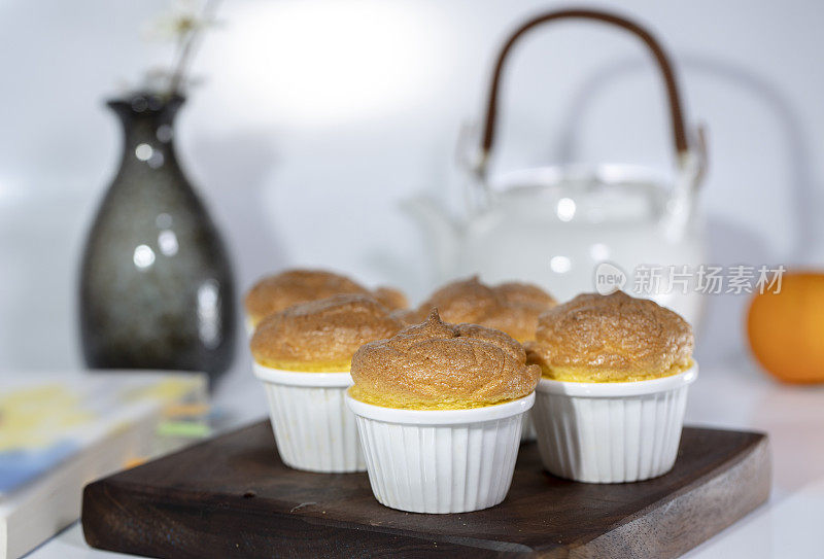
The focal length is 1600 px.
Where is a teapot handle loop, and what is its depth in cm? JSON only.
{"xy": [606, 20], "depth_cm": 89.4}
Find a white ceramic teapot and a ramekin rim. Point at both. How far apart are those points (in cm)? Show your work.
White ceramic teapot: at (580, 211), depth ≈ 87.0 cm
Ramekin rim: at (440, 414), depth ≈ 63.1 cm
Difference in the image plane ≈ 12.1 cm
Depth difference = 87.0 - 63.1 = 23.9 cm
Total distance = √(difference in the image plane² + depth difference²) = √(12.1² + 23.9²) = 26.8 cm
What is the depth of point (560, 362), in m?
0.67
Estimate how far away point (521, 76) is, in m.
1.04
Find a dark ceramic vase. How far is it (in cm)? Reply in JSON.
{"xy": [155, 258], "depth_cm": 91.7}
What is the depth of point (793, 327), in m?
0.92
